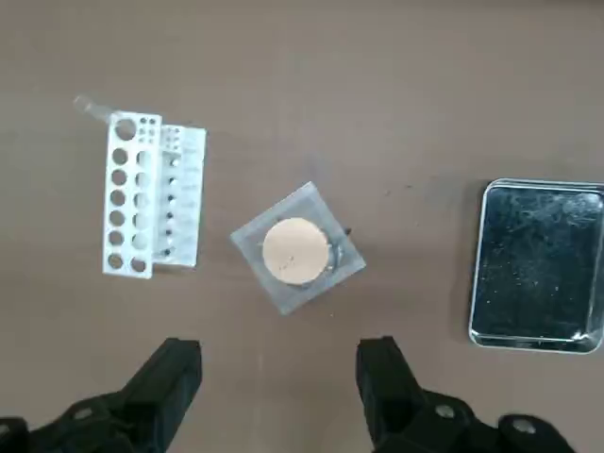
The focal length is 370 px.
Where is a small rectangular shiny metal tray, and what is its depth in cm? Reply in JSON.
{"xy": [538, 293], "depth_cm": 57.1}
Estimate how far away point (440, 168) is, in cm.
55.8
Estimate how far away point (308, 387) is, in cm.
61.2
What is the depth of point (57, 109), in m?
0.58
